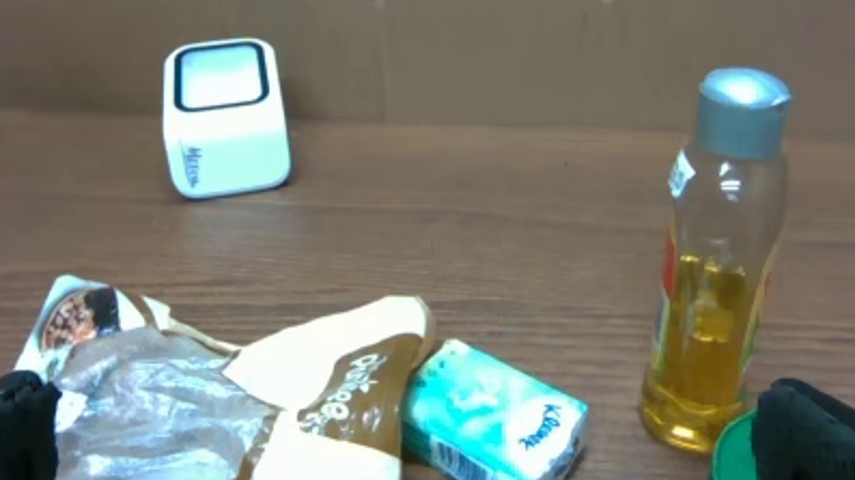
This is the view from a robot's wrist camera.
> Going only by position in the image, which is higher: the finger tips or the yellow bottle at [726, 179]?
the yellow bottle at [726, 179]
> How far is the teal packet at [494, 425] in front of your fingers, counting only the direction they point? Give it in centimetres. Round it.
15
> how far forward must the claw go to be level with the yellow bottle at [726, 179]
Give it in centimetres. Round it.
16
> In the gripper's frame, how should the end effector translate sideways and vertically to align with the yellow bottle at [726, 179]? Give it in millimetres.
right: 113 and down: 45
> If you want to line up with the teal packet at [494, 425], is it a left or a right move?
right
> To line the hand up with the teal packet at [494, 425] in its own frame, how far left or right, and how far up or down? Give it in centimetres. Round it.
right: 3 and down: 15
